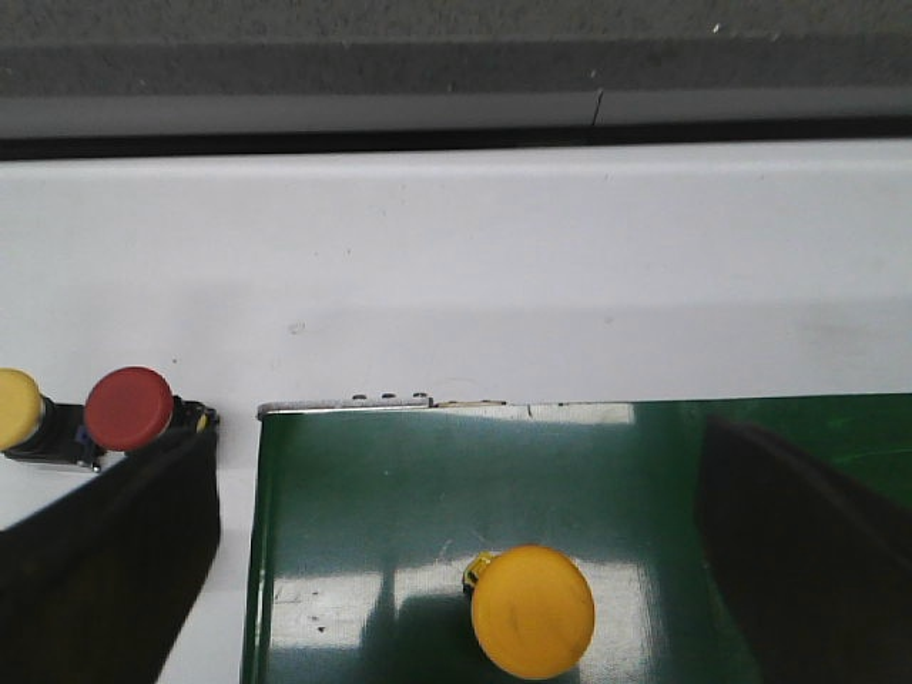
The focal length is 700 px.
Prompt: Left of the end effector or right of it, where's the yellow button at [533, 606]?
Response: right

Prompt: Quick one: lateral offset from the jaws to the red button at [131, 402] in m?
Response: 0.139 m left

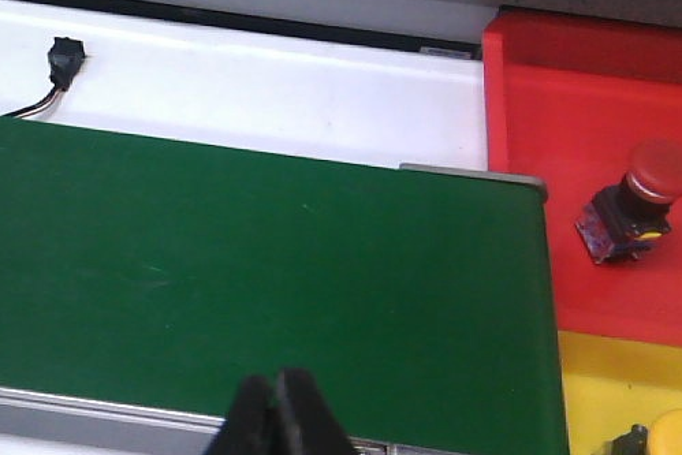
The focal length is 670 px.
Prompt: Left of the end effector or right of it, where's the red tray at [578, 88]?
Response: right

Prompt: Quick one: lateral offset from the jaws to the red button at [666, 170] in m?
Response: 0.203 m right

